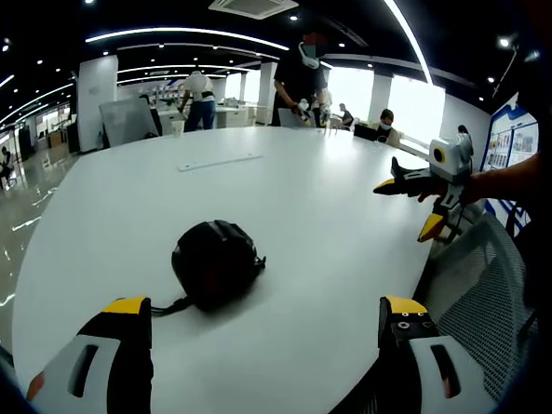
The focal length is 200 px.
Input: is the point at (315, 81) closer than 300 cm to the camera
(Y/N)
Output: Y
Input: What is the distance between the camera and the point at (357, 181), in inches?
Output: 23.4 in
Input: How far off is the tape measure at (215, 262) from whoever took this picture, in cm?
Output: 16.4 cm
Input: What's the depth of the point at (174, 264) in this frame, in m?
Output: 0.169 m
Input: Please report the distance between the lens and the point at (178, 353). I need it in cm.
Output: 13.7 cm
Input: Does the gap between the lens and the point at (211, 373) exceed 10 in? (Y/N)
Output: N
